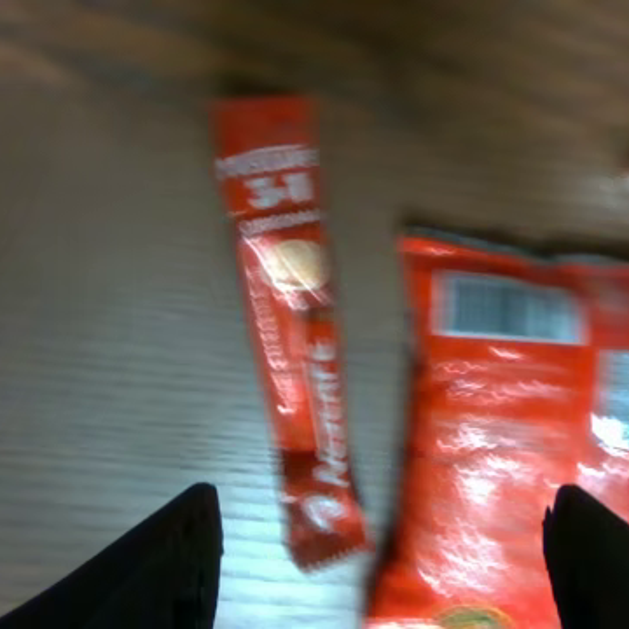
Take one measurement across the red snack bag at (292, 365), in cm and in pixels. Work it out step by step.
Real size: about 16.4 cm
Endpoints: (259, 98), (317, 562)
Apparent size = sqrt((317 - 259)^2 + (562 - 98)^2) = 468 px
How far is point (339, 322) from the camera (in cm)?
19.5
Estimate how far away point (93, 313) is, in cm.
17.8
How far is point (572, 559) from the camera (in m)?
0.08
